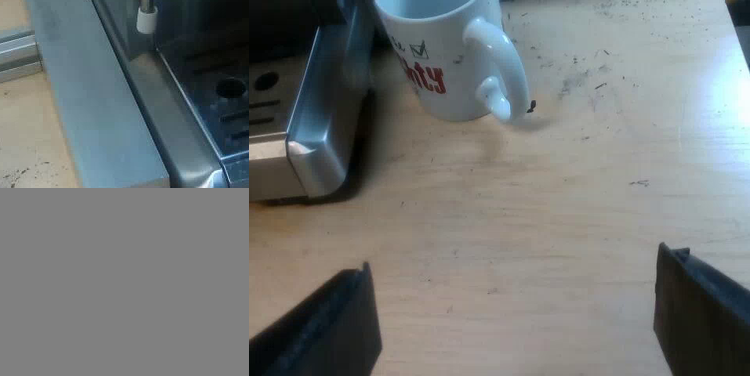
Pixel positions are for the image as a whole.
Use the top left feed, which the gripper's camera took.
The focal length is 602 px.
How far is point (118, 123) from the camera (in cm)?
38.9
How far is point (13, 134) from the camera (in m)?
0.471
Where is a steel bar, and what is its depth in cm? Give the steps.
Position in the image: (88, 92)
Opposite edges: (51, 84), (118, 64)
Span in pixels = sqrt((118 - 51)^2 + (84 - 64)^2) = 70 px
Physical span ≈ 5.0 cm
Depth = focal length * physical span / span in pixels = 602 * 5.0 / 70 = 43.0 cm
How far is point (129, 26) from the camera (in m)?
0.410
